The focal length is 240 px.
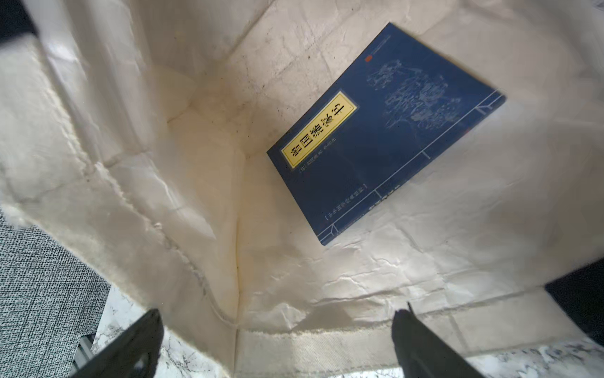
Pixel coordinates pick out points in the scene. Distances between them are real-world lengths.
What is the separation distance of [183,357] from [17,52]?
13.90 inches

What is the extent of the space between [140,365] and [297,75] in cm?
26.6

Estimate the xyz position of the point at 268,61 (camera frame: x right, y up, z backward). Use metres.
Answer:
(-0.039, 0.134, -0.266)

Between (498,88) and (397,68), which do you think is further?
(397,68)

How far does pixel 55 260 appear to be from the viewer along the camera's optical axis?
0.429m

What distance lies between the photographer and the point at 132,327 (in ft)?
0.245

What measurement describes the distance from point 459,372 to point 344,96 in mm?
221

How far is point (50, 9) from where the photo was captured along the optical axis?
0.255 ft

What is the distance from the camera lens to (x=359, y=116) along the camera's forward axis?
229 millimetres

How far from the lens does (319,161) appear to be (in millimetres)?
243

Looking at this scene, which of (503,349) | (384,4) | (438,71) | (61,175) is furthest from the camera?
(384,4)

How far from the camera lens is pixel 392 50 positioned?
0.744 feet

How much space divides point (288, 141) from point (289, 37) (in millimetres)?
101

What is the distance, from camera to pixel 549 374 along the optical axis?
0.170m

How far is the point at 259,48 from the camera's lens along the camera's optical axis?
0.258 meters

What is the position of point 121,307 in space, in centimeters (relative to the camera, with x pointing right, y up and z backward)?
(-33.1, -20.2, -39.8)

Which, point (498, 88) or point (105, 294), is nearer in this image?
point (498, 88)

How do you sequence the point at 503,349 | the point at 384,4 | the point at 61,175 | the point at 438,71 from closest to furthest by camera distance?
1. the point at 61,175
2. the point at 503,349
3. the point at 438,71
4. the point at 384,4

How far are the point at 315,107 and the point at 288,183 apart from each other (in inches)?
3.32

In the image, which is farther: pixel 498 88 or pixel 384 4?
pixel 384 4

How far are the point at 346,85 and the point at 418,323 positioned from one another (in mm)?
213

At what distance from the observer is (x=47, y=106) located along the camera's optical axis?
0.263 ft

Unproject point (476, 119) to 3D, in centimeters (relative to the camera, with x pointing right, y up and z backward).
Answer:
(12.2, 4.6, -18.2)
